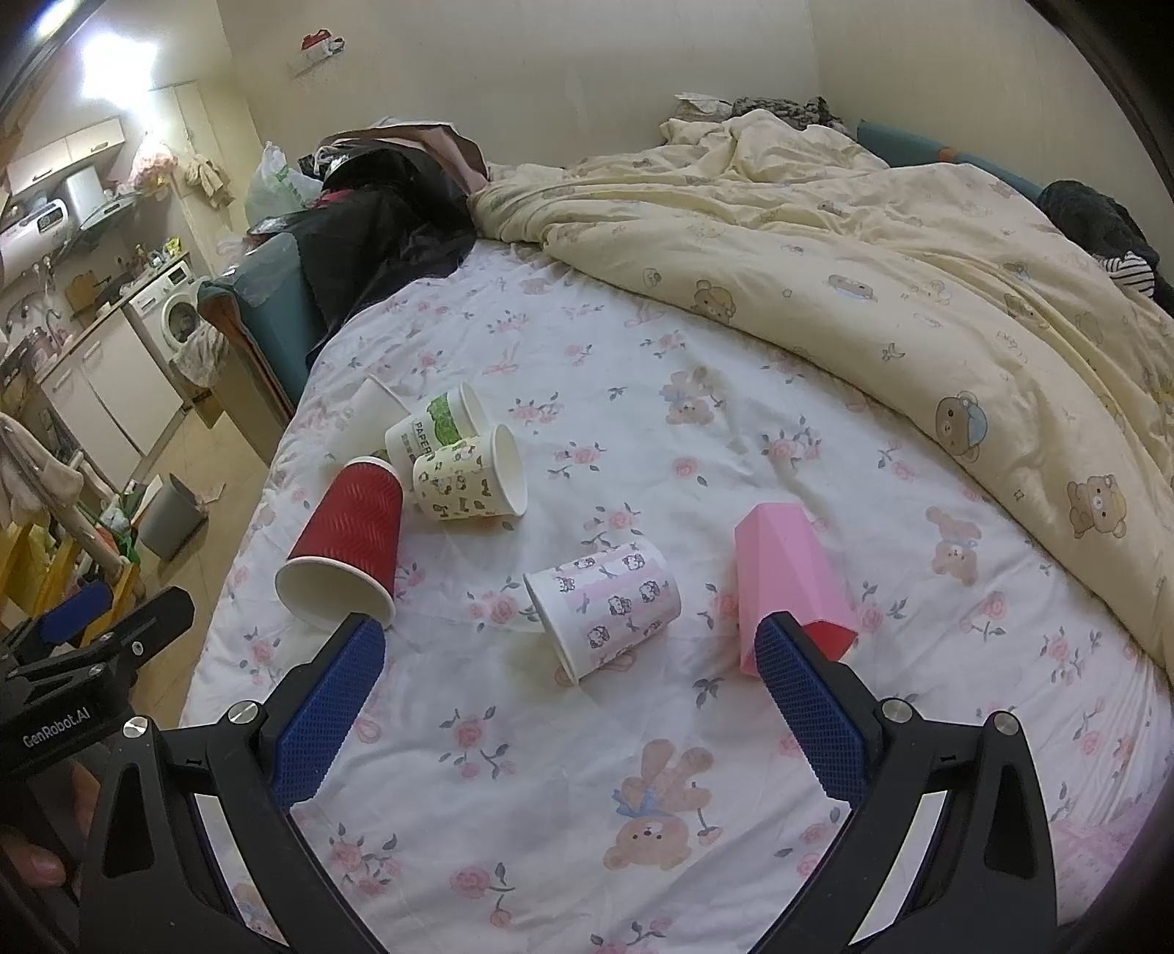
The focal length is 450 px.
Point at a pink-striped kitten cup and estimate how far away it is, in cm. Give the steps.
Position in the image: (613, 605)
Endpoints: (586, 556), (630, 648)
Span in pixels = √((630 - 586)² + (648 - 556)²) = 102 px
Actual span ≈ 5.6 cm
Depth = focal length × actual span / span in pixels = 450 × 5.6 / 102 = 24.7 cm
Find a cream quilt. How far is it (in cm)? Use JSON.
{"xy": [917, 279], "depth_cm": 37.6}
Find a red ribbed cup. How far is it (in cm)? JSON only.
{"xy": [345, 547], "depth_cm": 26.6}
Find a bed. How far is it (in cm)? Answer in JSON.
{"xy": [558, 741], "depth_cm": 23.4}
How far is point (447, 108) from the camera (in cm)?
108.0
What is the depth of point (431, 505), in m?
0.328
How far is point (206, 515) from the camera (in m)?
1.228
